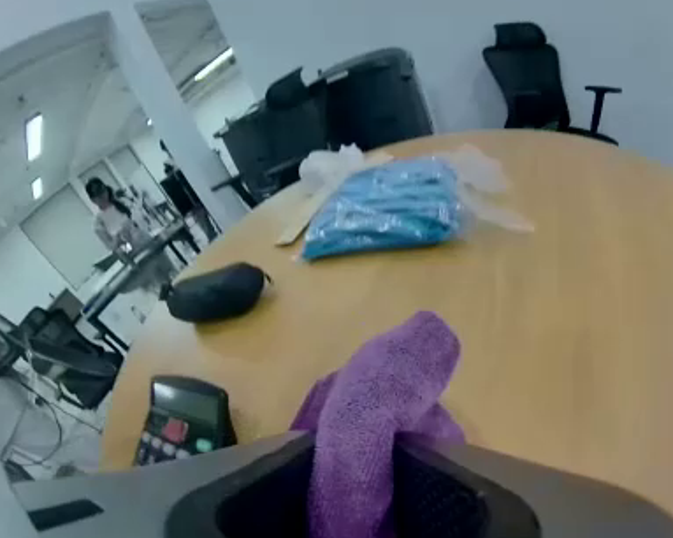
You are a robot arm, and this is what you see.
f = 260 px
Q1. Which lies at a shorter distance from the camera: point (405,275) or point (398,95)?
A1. point (405,275)

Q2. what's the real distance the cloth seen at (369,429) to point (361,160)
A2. 22.9 inches

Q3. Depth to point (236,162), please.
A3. 75.5 inches

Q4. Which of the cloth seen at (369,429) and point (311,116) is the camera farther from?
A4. point (311,116)

